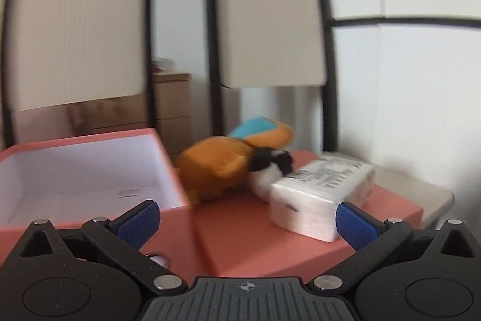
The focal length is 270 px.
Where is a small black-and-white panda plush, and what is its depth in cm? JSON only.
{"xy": [269, 164], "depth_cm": 36.6}
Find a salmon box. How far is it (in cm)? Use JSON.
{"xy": [69, 181], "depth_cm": 42.6}
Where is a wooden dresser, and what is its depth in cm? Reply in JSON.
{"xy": [122, 113], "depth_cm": 88.9}
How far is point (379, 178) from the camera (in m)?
0.524
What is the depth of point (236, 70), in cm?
56.7
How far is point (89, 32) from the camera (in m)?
0.425
